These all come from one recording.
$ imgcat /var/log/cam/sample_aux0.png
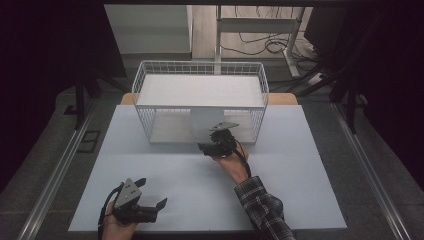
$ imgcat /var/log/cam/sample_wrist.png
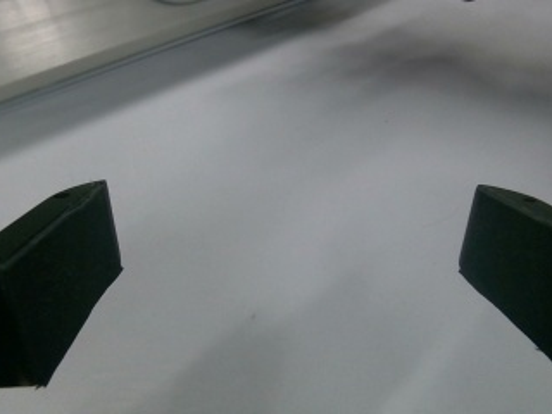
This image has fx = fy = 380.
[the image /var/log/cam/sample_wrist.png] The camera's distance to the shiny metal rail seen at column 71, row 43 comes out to 25 centimetres.
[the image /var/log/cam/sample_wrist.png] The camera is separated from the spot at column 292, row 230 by 18 centimetres.
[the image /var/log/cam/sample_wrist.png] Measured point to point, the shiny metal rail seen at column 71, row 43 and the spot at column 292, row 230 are 20 centimetres apart.
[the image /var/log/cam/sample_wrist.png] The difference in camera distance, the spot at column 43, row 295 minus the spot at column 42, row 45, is -18 centimetres.
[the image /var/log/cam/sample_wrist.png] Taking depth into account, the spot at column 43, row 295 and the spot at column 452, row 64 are 30 centimetres apart.
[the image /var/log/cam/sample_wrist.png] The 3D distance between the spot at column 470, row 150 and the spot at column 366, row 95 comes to 7 centimetres.
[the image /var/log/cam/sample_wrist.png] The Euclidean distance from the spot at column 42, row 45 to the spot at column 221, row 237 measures 19 centimetres.
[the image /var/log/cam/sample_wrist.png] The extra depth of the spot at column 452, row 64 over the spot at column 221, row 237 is 11 centimetres.
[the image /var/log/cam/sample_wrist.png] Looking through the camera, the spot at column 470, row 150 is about 22 centimetres away.
